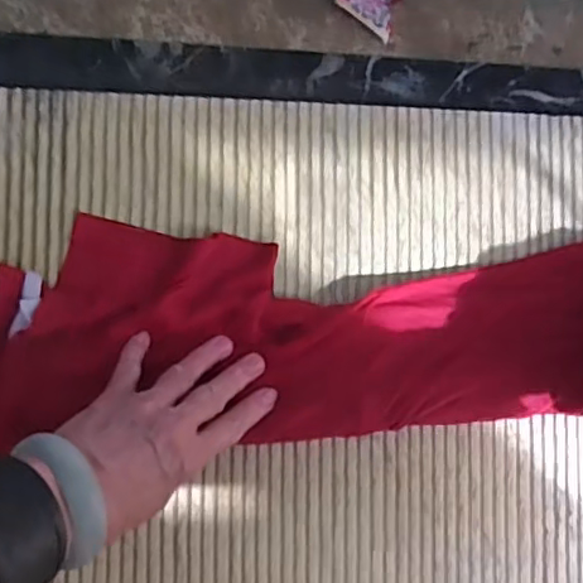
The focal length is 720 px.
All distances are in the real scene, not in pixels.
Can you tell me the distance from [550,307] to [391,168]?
0.475 feet

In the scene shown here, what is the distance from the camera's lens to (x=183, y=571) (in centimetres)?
45.0

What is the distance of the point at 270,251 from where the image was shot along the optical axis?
46.5cm

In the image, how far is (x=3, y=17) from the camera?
49.8cm

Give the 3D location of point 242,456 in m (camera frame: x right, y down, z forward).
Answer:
(-0.031, 0.106, 0.460)

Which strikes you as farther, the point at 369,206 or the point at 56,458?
the point at 369,206

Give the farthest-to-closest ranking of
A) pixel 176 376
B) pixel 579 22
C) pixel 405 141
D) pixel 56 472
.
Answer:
pixel 579 22, pixel 405 141, pixel 176 376, pixel 56 472

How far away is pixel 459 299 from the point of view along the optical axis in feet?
1.578

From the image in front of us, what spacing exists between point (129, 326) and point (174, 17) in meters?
0.226

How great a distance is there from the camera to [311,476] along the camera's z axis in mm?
467

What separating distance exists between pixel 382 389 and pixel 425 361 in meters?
0.035

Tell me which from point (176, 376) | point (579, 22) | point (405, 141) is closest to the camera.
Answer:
point (176, 376)

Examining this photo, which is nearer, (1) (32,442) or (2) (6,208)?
(1) (32,442)

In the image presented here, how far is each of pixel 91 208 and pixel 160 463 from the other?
7.21 inches

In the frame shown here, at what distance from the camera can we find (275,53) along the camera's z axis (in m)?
0.521

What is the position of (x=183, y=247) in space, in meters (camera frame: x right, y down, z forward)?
(-0.069, -0.028, 0.461)

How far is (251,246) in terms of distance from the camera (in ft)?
1.523

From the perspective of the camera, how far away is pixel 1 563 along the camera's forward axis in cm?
28.7

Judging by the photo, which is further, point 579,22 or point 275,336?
point 579,22

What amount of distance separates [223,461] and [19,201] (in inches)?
8.37

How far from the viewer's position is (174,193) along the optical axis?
0.476 metres

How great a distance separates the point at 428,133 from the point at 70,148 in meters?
0.245

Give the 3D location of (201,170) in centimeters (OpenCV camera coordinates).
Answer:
(-6.0, -8.0, 48.0)
